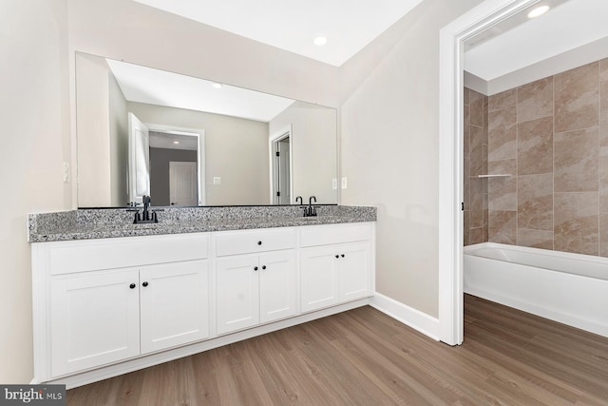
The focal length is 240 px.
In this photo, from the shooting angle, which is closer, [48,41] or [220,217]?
[48,41]

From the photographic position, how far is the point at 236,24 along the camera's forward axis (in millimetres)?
2049

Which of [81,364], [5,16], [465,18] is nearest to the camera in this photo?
[5,16]

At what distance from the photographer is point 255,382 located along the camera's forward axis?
135 centimetres

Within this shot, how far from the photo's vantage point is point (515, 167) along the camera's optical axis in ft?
9.82

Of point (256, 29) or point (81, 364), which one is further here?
point (256, 29)

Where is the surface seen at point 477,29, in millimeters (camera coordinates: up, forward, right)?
(1105, 1537, 1102)

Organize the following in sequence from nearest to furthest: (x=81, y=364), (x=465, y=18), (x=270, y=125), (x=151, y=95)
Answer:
(x=81, y=364) → (x=465, y=18) → (x=151, y=95) → (x=270, y=125)

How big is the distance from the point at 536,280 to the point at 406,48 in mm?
2278

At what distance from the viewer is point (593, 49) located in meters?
2.37

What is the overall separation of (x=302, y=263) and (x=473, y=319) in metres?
1.53

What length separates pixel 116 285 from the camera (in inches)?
52.9

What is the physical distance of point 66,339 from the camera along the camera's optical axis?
4.09ft

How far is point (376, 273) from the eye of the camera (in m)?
2.32

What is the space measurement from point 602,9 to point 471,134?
1.35 m

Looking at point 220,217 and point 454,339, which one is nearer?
point 454,339

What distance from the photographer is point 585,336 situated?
1.75 m

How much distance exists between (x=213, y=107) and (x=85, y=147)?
3.15 feet

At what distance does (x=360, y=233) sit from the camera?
2268 mm

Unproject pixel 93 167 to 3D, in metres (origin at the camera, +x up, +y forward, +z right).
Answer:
(0.25, 1.69, -1.47)

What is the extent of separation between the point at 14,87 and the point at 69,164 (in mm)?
671

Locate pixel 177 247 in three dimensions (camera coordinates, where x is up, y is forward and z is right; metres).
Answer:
(-0.28, 1.50, -0.79)

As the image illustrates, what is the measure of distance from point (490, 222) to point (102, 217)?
13.8 feet
